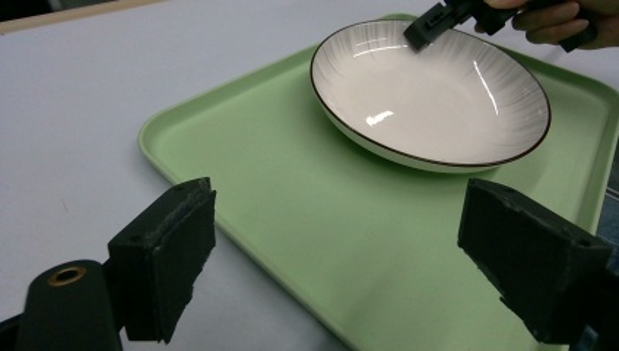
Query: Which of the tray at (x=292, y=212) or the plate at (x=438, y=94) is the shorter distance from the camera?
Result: the tray
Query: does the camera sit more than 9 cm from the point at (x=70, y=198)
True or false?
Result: true
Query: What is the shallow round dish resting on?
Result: The dish is resting on a tray.
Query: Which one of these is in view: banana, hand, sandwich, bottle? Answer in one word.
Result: Hand
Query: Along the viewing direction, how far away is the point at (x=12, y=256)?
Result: approx. 16.2 cm
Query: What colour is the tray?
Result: Light green
